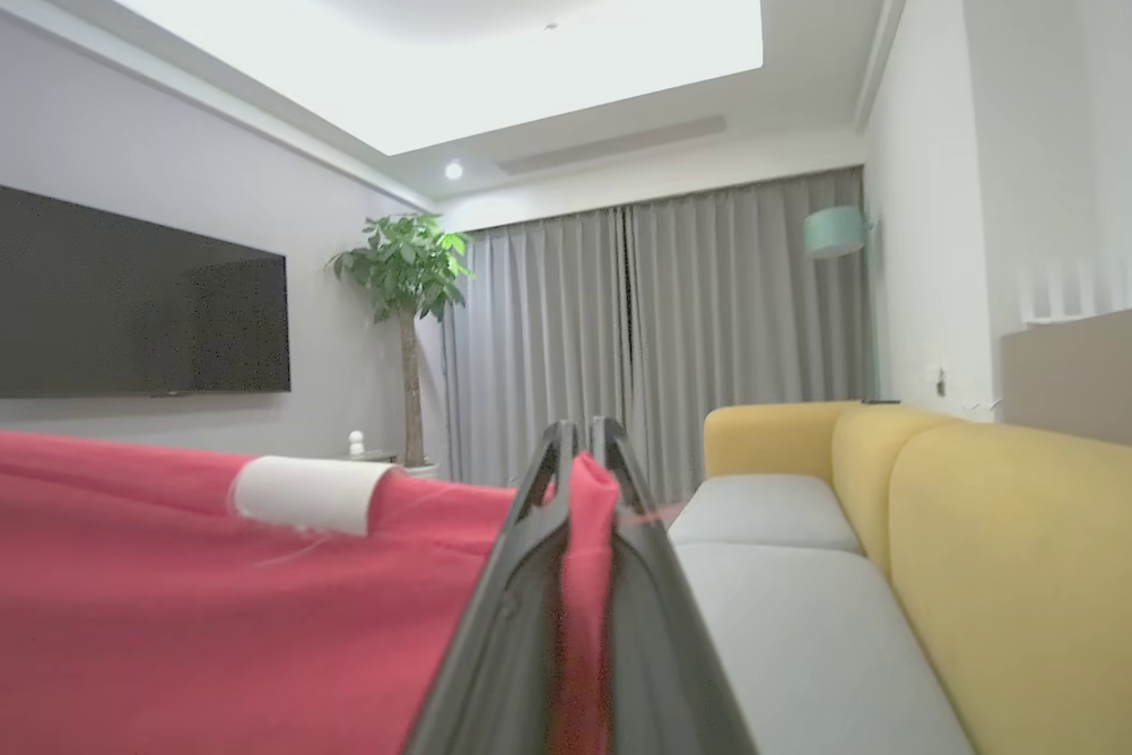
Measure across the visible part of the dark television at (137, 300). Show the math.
True size ~ 69.9 cm
Edge pixels: (137, 219), (137, 393)
Size in pixels = 393 - 219 = 174 px
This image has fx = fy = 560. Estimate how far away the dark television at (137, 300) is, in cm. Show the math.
Depth = focal length * true size / size in pixels = 560 * 69.9 / 174 = 225.0 cm
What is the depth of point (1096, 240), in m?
1.384
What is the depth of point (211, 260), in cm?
246.4
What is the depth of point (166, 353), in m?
2.246
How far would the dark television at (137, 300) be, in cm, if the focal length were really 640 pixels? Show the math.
Depth = focal length * true size / size in pixels = 640 * 69.9 / 174 = 257.1 cm
